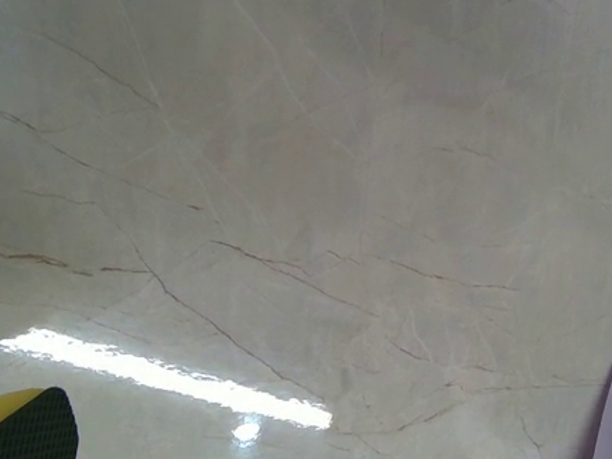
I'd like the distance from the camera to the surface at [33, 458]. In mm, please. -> Approximately 86 millimeters
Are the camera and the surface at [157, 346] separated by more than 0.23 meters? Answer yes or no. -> No
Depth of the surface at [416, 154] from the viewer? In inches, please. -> Approximately 5.3 inches
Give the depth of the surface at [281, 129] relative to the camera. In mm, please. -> Approximately 123 millimeters
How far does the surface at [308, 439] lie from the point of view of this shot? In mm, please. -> Approximately 153 millimeters
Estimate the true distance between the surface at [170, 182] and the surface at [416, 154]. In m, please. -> Approximately 0.058 meters
